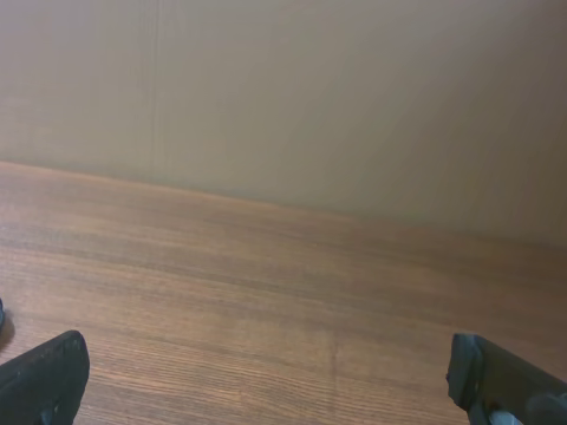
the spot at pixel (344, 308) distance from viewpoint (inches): 16
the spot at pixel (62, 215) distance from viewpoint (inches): 20
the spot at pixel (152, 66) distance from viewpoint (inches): 22
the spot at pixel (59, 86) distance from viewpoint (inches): 23
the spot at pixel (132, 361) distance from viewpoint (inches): 12
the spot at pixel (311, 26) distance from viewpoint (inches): 21
